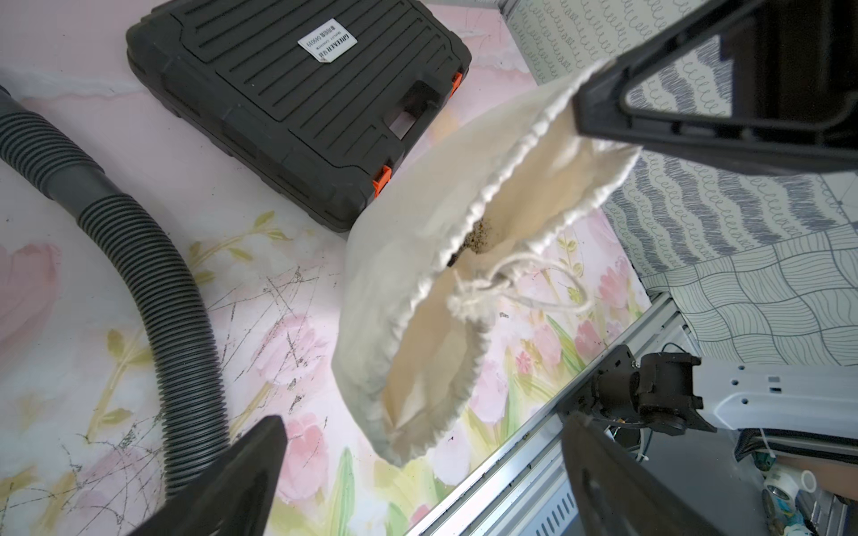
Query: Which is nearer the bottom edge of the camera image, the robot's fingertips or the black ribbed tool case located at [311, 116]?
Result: the robot's fingertips
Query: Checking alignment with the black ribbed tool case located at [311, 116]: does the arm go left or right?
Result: left
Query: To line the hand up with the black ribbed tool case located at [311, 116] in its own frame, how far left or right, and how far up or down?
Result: 0.126 m to the left; 0.071 m up
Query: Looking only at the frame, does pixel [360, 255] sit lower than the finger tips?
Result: no
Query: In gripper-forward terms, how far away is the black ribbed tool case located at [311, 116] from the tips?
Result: ~0.308 m
